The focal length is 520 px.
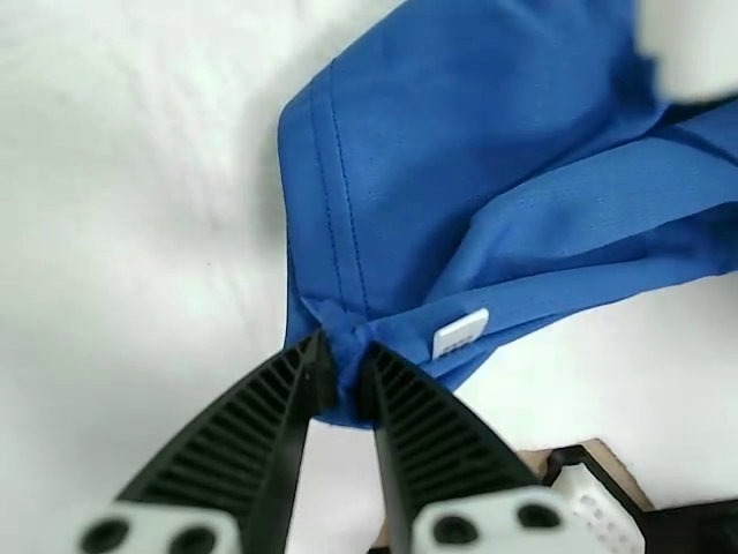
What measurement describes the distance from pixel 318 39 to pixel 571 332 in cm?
14.8

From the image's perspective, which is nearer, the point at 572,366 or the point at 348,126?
the point at 348,126

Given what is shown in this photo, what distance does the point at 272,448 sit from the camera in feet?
0.308

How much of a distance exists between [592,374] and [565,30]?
138 millimetres

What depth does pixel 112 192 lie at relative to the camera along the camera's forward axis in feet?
0.629

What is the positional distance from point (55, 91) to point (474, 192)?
14.5cm

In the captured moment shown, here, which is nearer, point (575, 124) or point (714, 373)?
point (575, 124)

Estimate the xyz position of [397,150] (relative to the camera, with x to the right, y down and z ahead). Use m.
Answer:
(0.009, -0.041, 0.168)

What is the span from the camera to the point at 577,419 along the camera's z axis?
233mm

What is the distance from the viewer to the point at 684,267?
166 millimetres

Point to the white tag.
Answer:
[461,332]

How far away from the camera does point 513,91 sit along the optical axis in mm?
160

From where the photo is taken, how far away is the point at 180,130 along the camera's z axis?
18.3 centimetres

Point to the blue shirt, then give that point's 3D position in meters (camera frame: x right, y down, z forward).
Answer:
[484, 139], at (0.037, -0.043, 0.164)

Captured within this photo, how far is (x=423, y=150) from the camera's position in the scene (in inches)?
6.57

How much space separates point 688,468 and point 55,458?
0.967 ft

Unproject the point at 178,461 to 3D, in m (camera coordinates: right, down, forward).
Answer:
(-0.032, 0.031, 0.088)

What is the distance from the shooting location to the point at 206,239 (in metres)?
0.199

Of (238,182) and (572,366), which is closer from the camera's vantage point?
(238,182)
